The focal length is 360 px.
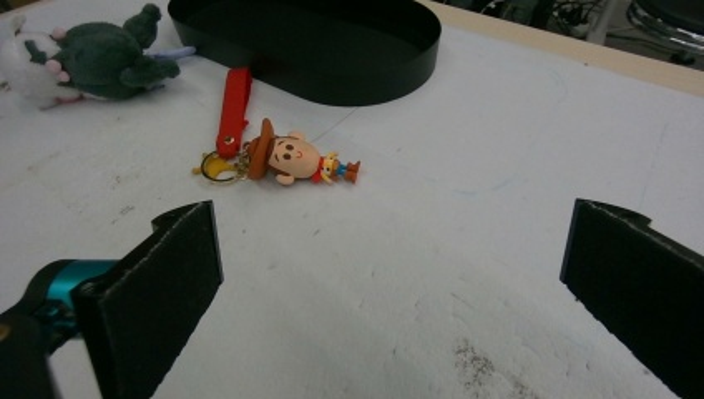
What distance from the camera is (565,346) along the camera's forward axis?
0.17 meters

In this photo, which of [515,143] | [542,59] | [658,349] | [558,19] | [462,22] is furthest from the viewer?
[558,19]

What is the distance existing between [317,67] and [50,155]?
0.22m

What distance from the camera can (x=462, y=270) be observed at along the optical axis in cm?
19.4

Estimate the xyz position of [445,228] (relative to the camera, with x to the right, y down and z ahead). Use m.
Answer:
(0.055, 0.017, 0.212)

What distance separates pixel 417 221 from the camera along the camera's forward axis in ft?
0.71

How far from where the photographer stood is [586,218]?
0.09 metres

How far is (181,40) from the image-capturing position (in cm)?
36.6

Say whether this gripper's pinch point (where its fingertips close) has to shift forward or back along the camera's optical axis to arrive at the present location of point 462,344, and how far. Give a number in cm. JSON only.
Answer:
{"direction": "forward", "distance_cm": 5.8}

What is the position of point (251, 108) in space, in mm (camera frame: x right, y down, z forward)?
(-82, -74, 297)

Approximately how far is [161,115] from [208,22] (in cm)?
16.6

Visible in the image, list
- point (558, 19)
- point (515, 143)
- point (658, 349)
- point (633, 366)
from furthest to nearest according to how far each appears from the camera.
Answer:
point (558, 19) > point (515, 143) > point (633, 366) > point (658, 349)

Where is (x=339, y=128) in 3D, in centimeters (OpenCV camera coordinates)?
(-0.9, -5.3, 27.5)

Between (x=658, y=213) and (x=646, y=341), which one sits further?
(x=658, y=213)

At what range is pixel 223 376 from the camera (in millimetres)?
166

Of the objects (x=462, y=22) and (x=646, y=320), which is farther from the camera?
(x=462, y=22)

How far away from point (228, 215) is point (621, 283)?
202 millimetres

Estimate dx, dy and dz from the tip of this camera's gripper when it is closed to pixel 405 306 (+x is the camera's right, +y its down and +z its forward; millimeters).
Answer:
(19, 48, 71)

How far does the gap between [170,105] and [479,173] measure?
255 millimetres

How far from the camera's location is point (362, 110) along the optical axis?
288mm

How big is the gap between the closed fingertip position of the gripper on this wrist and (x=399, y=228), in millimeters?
104

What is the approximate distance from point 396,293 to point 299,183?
0.10 metres

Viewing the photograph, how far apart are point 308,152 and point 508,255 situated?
0.436 feet

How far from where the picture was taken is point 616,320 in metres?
0.08

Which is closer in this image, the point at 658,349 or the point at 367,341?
the point at 658,349

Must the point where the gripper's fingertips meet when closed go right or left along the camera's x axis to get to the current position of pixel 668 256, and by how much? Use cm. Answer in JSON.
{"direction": "right", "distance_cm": 5.0}

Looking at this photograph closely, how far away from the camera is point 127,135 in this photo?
0.28 m
